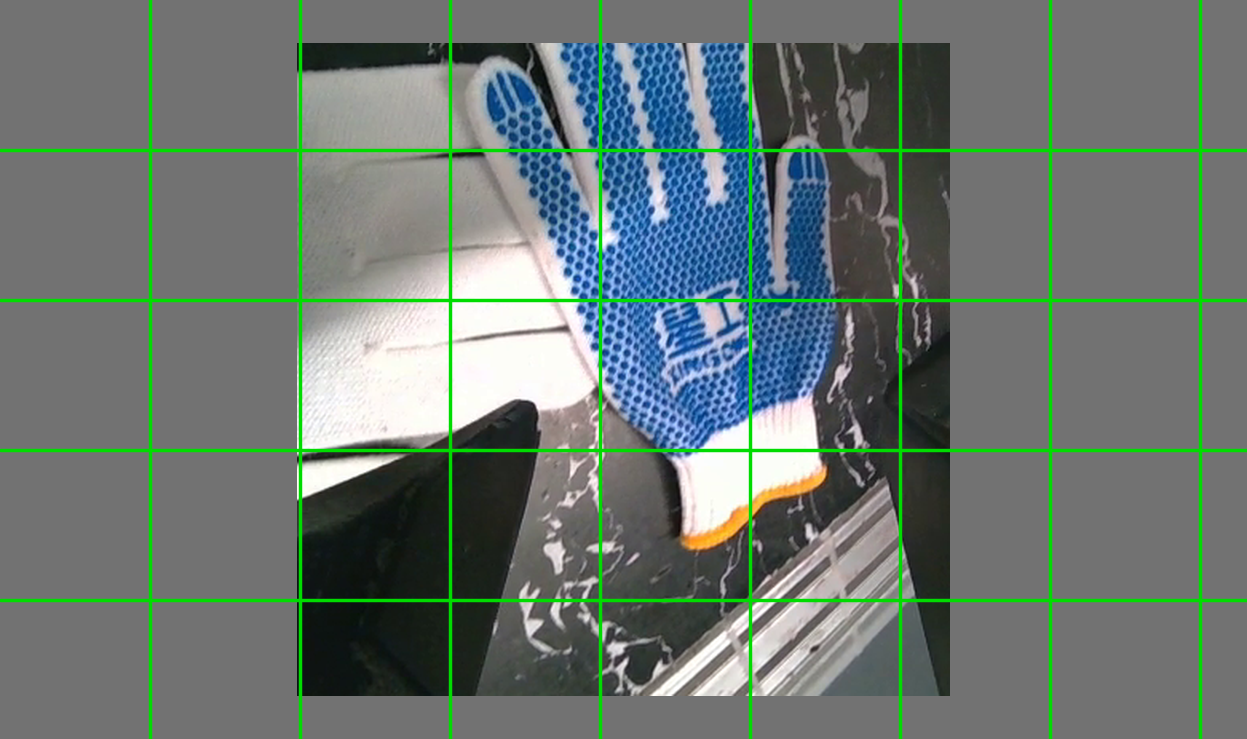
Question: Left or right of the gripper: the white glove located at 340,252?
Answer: Left!

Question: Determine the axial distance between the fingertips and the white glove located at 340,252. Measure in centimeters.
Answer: Approx. 5.0 cm.

